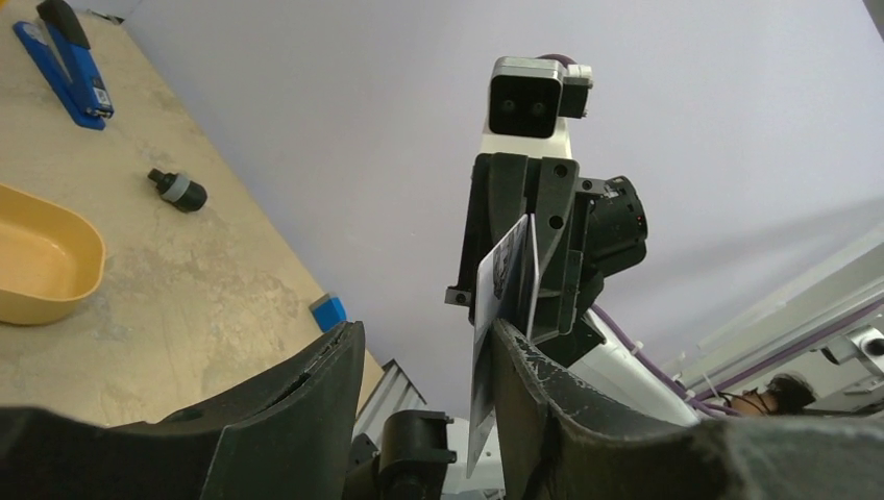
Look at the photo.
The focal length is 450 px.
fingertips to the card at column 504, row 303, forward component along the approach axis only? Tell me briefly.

Looks like 1.1cm.

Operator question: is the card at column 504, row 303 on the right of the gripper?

yes

